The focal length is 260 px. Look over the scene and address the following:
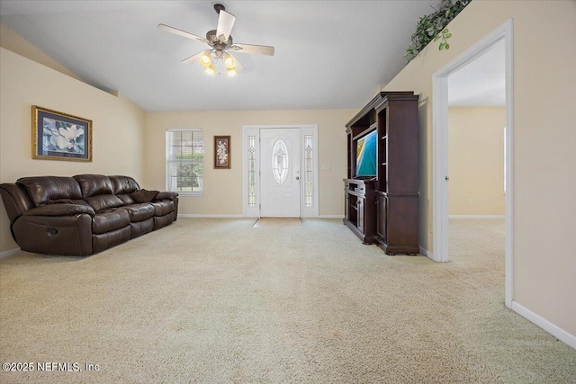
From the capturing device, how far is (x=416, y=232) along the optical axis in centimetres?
303

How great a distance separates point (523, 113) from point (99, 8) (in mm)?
4636

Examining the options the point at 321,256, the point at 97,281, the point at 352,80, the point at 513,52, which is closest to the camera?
the point at 513,52

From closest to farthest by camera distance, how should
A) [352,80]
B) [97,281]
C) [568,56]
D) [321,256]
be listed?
[568,56] → [97,281] → [321,256] → [352,80]

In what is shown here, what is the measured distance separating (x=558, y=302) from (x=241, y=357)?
5.90 feet

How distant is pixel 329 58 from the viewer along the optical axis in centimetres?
410

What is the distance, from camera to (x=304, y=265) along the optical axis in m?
2.72

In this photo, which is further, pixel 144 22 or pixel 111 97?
pixel 111 97

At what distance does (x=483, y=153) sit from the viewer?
562 centimetres

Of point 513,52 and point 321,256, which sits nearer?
point 513,52

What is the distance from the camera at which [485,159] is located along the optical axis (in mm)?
5621

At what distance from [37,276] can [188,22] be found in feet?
11.0

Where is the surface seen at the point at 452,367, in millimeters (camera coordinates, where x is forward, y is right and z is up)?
(1243, 787, -841)

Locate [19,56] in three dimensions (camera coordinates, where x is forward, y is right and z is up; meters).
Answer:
(3.33, -3.45, 1.74)

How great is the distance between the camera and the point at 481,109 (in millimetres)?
5605

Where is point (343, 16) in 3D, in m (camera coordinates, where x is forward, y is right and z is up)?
(3.29, 0.70, 2.22)

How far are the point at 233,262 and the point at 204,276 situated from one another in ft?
1.52

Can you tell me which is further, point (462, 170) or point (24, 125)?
point (462, 170)

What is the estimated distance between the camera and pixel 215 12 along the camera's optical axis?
322 centimetres

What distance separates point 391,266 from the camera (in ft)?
8.75

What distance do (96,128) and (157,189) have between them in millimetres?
1855

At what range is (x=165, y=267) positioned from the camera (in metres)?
2.68

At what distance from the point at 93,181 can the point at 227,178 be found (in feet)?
8.36
